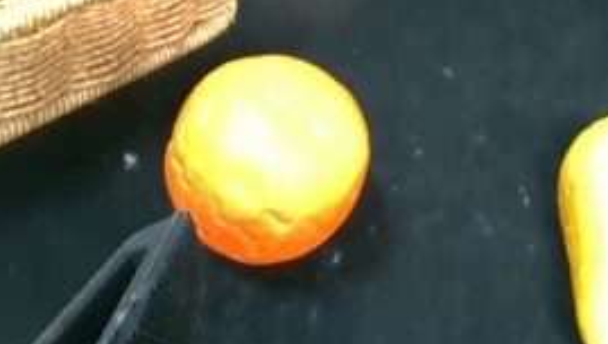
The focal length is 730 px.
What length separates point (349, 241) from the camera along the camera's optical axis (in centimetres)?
31.1

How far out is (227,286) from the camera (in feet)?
0.953

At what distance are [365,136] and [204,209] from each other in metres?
0.062

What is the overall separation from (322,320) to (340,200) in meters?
0.060

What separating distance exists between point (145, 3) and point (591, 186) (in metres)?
0.196

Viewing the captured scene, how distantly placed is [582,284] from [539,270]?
1.02 inches

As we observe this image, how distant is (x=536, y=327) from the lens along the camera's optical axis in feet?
1.018

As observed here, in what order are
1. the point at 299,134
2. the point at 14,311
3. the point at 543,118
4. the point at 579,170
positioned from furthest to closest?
the point at 543,118 > the point at 579,170 > the point at 14,311 > the point at 299,134

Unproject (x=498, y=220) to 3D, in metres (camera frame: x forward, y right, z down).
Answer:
(0.332, 0.091, 0.022)

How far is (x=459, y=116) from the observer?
35.5 cm

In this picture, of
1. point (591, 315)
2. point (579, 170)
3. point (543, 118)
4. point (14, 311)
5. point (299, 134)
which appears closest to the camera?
point (299, 134)

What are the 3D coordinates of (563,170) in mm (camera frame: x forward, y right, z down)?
(327, 121, -1)

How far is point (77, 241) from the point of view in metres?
0.287

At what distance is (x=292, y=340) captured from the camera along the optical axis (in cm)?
28.5

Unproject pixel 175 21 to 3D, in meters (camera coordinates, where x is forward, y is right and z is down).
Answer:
(0.313, -0.050, -0.060)

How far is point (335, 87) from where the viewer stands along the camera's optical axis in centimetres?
26.7

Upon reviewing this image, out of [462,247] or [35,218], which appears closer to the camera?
[35,218]

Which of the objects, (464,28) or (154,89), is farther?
(464,28)

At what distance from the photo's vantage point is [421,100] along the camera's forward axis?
0.354 m

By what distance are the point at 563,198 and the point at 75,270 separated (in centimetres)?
20.9

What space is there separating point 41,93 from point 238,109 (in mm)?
85

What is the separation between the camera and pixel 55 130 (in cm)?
30.7

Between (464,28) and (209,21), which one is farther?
(464,28)
